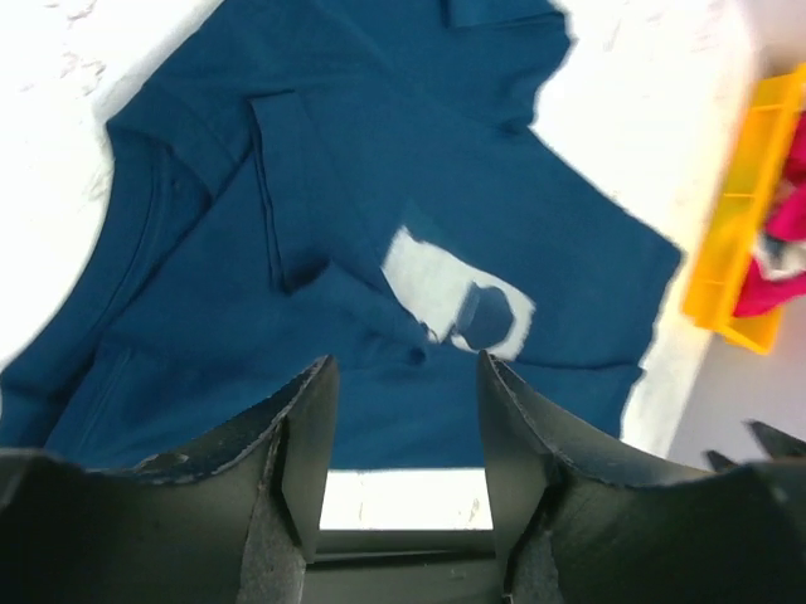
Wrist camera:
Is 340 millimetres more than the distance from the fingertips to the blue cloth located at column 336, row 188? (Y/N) Y.
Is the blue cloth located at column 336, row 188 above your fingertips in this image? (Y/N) Y.
